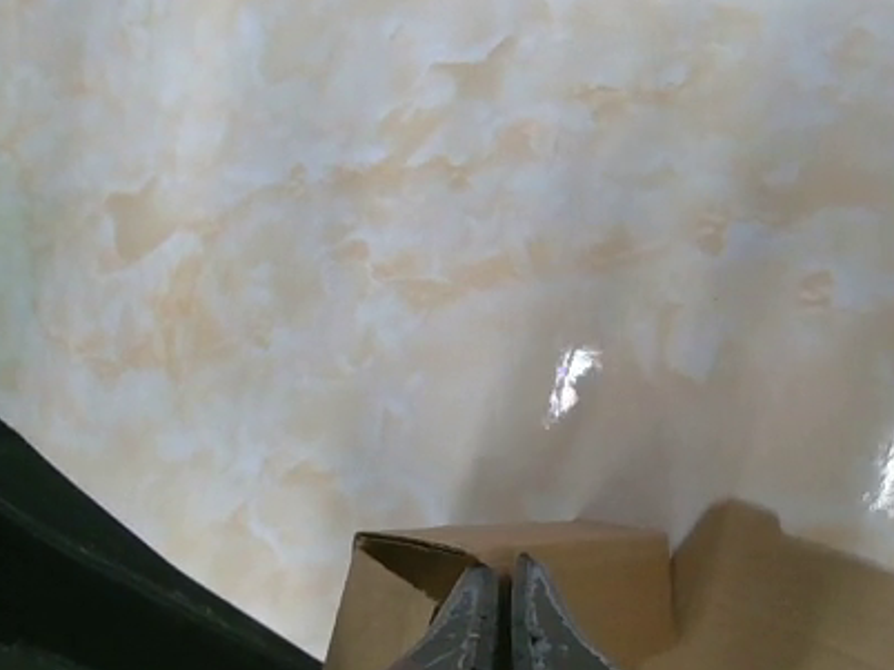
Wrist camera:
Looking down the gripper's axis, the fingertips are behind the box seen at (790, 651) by 0.5 in.
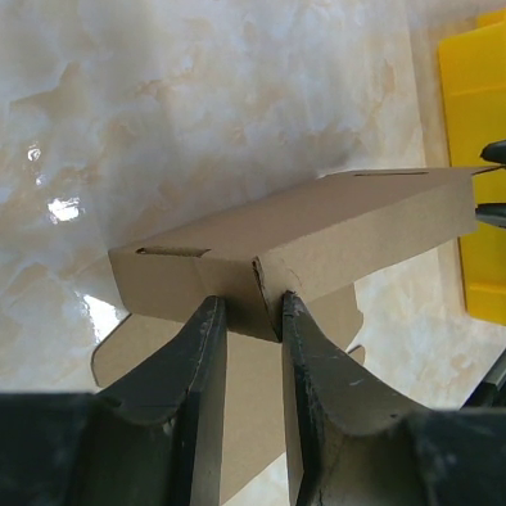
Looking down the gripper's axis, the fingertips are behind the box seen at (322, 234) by 0.8 in.
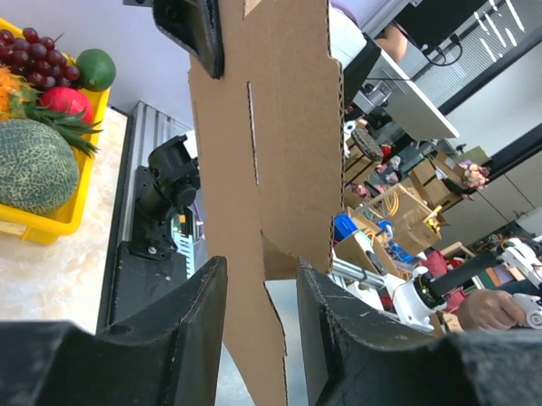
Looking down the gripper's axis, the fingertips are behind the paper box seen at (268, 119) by 0.7 in.
